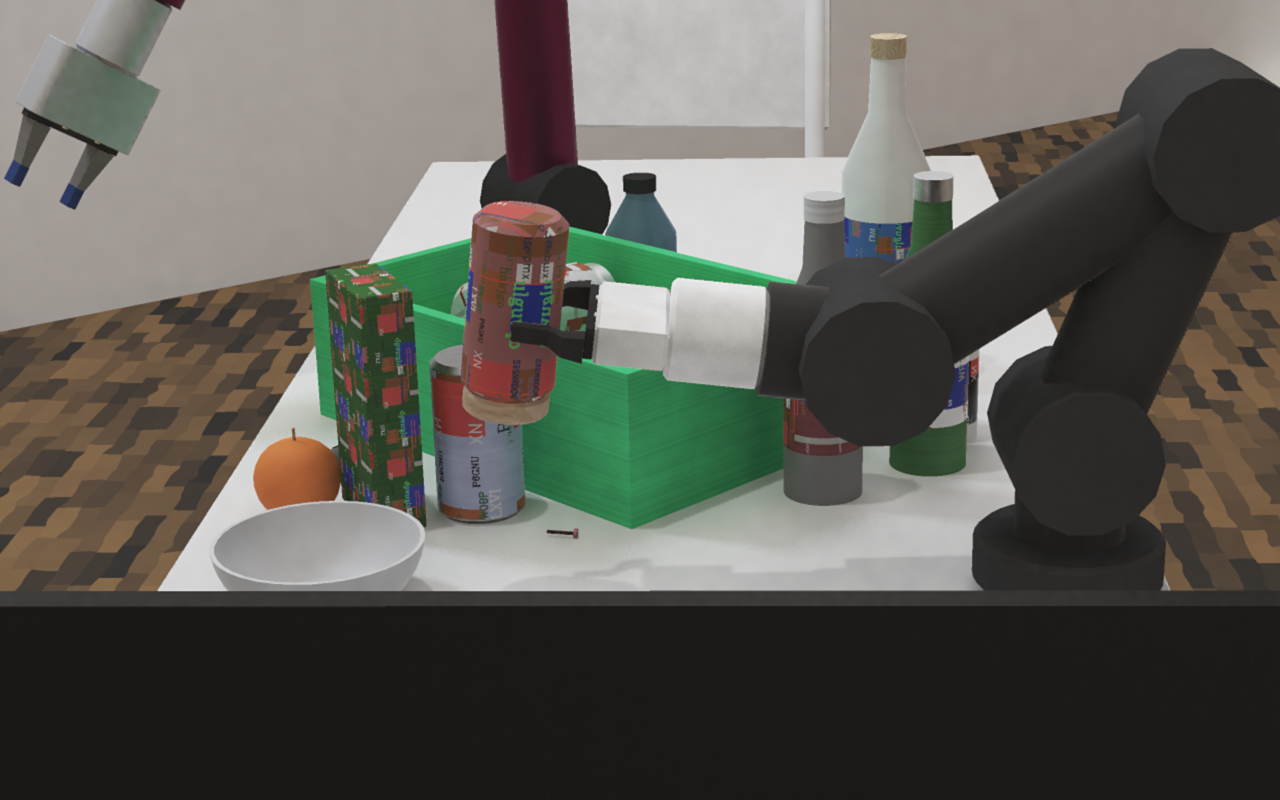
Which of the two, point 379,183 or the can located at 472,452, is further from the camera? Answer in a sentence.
For point 379,183 versus the can located at 472,452, the deeper object is point 379,183.
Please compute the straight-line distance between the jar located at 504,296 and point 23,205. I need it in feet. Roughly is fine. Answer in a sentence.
The jar located at 504,296 and point 23,205 sit about 10 ft from each other.
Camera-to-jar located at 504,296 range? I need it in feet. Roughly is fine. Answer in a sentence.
The z-distance from the camera to the jar located at 504,296 is 4 ft.
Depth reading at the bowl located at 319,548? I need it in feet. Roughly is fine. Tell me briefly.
The depth of the bowl located at 319,548 is 5 ft.
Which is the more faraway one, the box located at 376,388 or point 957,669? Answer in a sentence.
Comparing the box located at 376,388 with point 957,669, the object at greater depth is the box located at 376,388.
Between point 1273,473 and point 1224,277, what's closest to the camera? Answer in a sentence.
For point 1273,473 versus point 1224,277, closer to the camera is point 1273,473.
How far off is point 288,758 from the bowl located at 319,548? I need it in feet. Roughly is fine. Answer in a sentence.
The Euclidean distance from the bowl located at 319,548 to point 288,758 measures 1 ft.
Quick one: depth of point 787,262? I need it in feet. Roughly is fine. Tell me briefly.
Measured from the camera, point 787,262 is 7 ft away.
